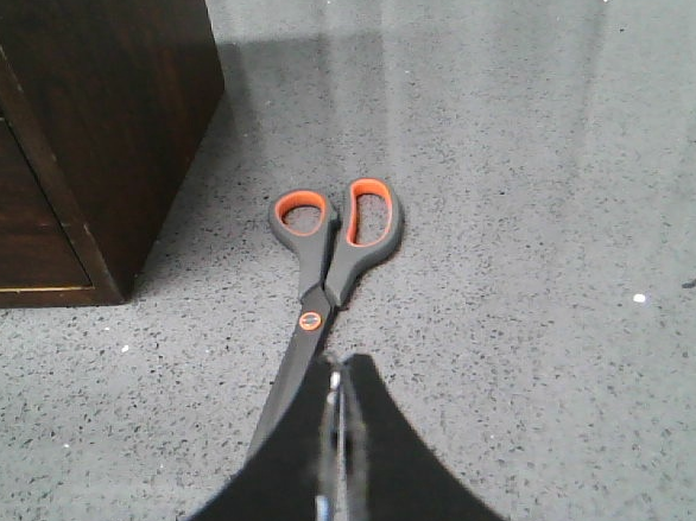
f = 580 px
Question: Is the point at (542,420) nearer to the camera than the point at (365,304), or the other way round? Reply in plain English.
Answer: That would be the point at (542,420).

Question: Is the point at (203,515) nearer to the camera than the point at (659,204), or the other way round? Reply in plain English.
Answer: That would be the point at (203,515).

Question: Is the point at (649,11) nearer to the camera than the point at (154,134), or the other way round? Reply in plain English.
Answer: That would be the point at (154,134).

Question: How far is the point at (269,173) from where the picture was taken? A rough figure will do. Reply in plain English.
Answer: I'd say 16 in.

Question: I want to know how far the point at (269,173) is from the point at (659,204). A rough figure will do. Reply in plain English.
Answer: They're about 10 in apart.

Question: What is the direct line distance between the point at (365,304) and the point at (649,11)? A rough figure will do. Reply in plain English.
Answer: Just about 17 in.

